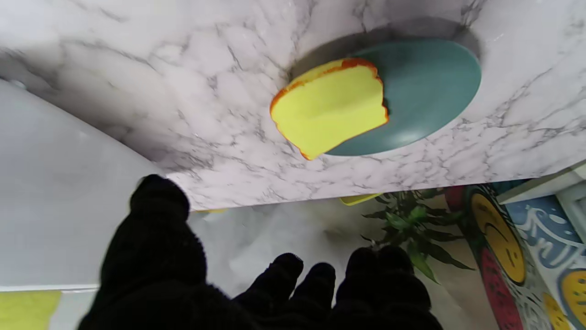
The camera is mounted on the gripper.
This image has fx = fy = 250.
The spot at pixel <122, 16> or the teal plate at <430, 87>: which one is farther away from the camera?
Answer: The teal plate at <430, 87>
Give me the depth of the yellow slice at <329, 105>. [centimetres] Roughly is fine. Say it as you would aloud.
Answer: Twenty-two centimetres
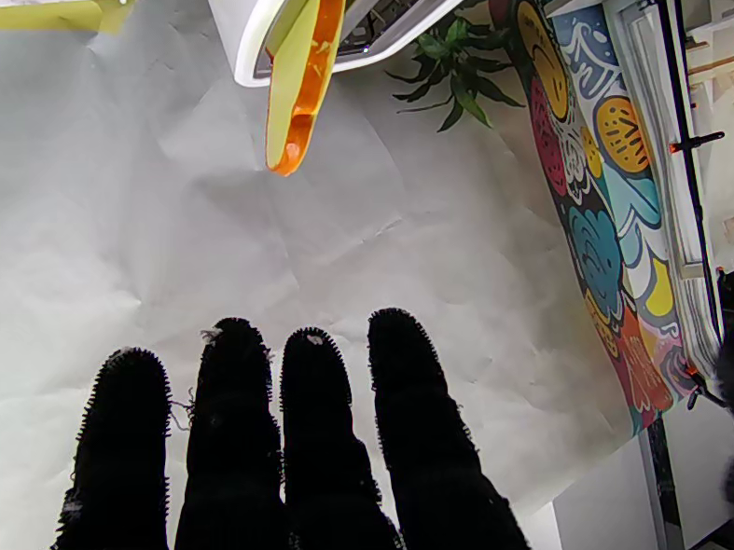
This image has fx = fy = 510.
The spot at pixel <321, 203> or the spot at pixel <560, 111>: which one is farther away from the camera?
Answer: The spot at pixel <560, 111>
Give me the depth of the spot at pixel <103, 104>. [centimetres] Roughly is fine. Say it as you would aloud.
Answer: Seventy-eight centimetres
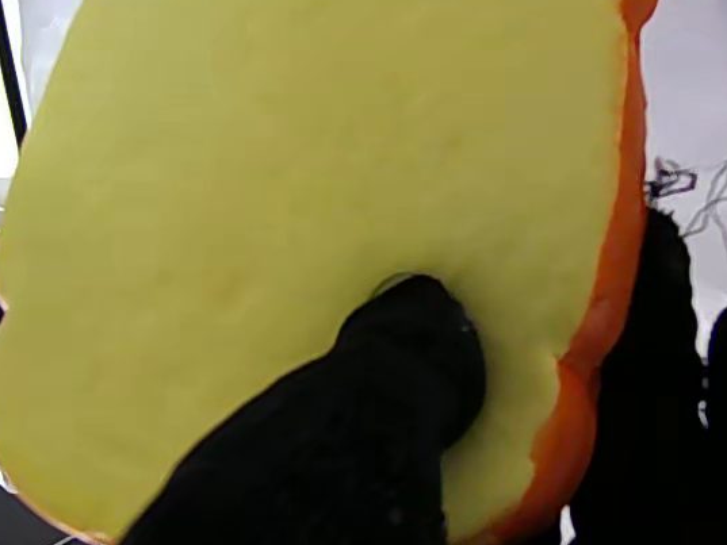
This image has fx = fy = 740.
The spot at pixel <687, 96> or the slice at <314, 141>: which one is farther away from the camera?
Answer: The spot at pixel <687, 96>
Give me the depth of the spot at pixel <673, 22>. [centimetres] Roughly is fine. Say it as you would aloud.
Answer: Seventy-two centimetres
